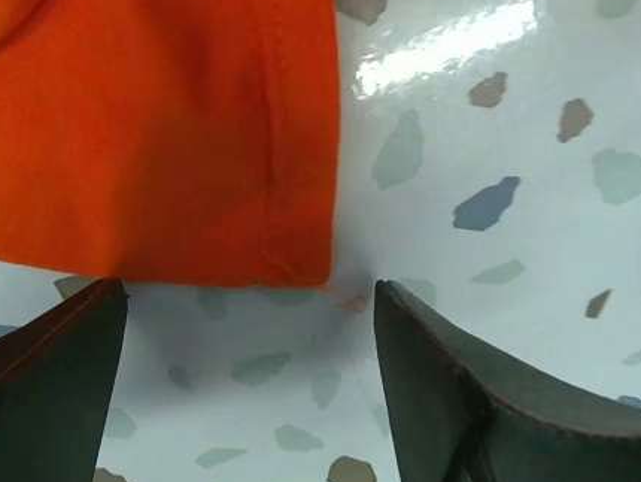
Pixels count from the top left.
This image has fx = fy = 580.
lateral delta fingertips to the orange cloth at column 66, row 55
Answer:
About 38 mm left.
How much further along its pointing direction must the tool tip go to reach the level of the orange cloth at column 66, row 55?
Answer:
Something like 27 mm.
